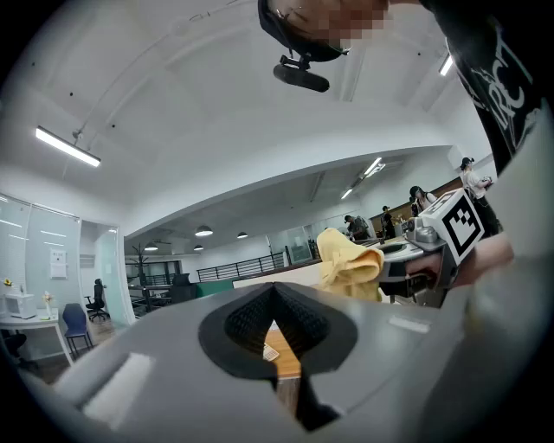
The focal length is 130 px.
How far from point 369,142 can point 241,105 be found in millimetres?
2318

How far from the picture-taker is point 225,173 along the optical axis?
6.006 feet

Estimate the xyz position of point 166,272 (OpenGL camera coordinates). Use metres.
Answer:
(-6.590, -3.151, -6.161)

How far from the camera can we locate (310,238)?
277.26 inches

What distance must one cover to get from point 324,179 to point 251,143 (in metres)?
3.85

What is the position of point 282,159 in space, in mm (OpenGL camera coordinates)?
(85, 867, -1752)

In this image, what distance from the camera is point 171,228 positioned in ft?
17.60

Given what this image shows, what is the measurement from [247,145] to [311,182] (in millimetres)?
3651

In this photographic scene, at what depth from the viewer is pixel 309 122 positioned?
71.07 inches

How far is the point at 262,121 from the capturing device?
191.6 cm

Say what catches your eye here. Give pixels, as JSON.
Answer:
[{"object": "cloth", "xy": [346, 264]}]

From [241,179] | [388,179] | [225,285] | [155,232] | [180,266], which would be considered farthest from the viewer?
[180,266]

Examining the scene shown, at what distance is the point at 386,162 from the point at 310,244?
535.5 cm

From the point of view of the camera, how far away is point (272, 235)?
7509mm

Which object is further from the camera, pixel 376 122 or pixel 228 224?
pixel 228 224

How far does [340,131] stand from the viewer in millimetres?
1719

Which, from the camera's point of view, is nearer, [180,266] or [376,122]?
[376,122]

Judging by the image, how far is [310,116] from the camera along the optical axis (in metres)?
1.82
